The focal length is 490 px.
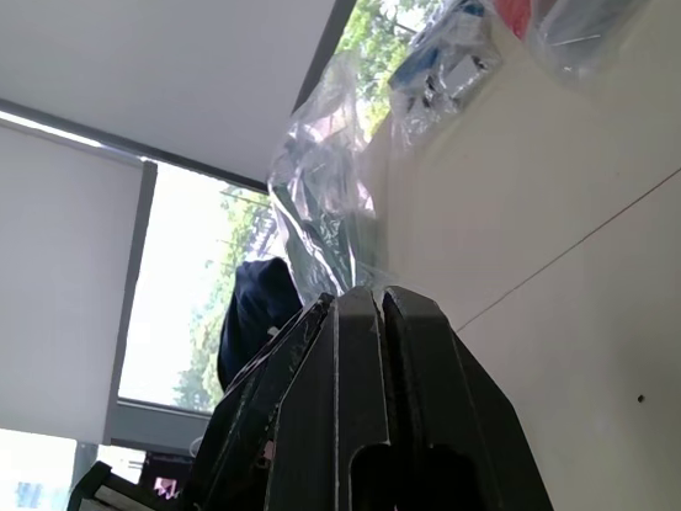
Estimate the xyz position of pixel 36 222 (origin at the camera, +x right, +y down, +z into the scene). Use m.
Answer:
(-0.721, -0.079, 1.152)

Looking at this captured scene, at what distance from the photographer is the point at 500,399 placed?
0.210 feet

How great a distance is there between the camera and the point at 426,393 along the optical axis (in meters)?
0.063

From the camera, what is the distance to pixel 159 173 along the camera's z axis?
1.237m

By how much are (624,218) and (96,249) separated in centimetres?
124.1

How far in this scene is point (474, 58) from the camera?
1.348 feet

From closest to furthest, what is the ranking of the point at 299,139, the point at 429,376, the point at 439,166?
the point at 429,376, the point at 439,166, the point at 299,139

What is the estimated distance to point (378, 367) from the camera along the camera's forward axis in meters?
0.067

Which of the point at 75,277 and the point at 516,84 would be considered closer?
the point at 516,84

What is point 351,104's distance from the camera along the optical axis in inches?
21.90

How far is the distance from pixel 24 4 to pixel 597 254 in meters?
0.912

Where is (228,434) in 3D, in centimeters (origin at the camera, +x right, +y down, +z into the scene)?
(-3.0, 4.7, 12.8)

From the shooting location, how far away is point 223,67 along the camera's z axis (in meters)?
0.805

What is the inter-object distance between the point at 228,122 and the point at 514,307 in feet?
2.416

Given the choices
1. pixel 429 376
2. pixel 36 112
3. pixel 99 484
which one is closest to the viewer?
pixel 429 376

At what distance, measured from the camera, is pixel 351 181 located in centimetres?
56.2

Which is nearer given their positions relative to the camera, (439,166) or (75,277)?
(439,166)

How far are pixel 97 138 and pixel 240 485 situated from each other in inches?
40.47

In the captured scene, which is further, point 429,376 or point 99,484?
point 99,484

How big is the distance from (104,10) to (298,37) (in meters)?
0.314

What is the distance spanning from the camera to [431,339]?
0.070m

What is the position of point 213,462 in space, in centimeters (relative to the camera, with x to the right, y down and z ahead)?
(-3.4, 5.6, 12.9)

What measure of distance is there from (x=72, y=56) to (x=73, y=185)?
1.245 feet
